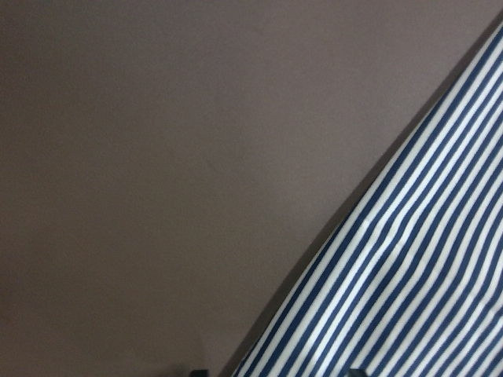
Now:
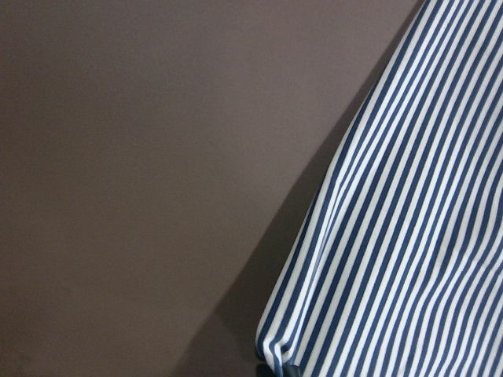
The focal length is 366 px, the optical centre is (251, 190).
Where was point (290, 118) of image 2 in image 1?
[310, 144]
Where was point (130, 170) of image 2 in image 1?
[108, 181]
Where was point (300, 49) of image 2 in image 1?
[333, 64]
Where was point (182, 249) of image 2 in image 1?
[159, 286]
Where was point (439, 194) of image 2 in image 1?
[472, 258]
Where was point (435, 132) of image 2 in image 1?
[475, 184]
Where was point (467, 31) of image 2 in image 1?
out of view
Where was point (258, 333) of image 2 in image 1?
out of view
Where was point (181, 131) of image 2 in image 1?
[177, 142]
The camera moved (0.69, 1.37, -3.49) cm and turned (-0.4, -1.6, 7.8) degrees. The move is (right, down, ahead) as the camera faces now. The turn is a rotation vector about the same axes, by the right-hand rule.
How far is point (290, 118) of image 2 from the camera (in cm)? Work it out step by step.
Same point in image 1: (310, 144)
Lens distortion: small
Without the rotation = (310, 144) rotated by (0.4, 1.6, -7.8) degrees = (314, 133)
Parallax in x = 314 - 290 = 24 px
Pixels from centre = 314 - 251 = 63 px
Depth = (focal length * move right - pixels from centre * move ahead) / parallax = (366 * 0.69 - 63 * (-3.49)) / 24 = (252.54 - (-219.87)) / 24 = 472.41 / 24 = 19.7 cm
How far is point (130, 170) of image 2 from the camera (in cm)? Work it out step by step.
Same point in image 1: (108, 181)
Lens distortion: small
Without the rotation = (108, 181) rotated by (0.4, 1.6, -7.8) degrees = (120, 197)
Parallax in y = 197 - 170 = 27 px
Pixels from centre = 197 - 190 = 7 px
Depth = (focal length * move down - pixels from centre * move ahead) / parallax = (366 * 1.37 - 7 * (-3.49)) / 27 = (501.42 - (-24.43)) / 27 = 525.85 / 27 = 19.5 cm
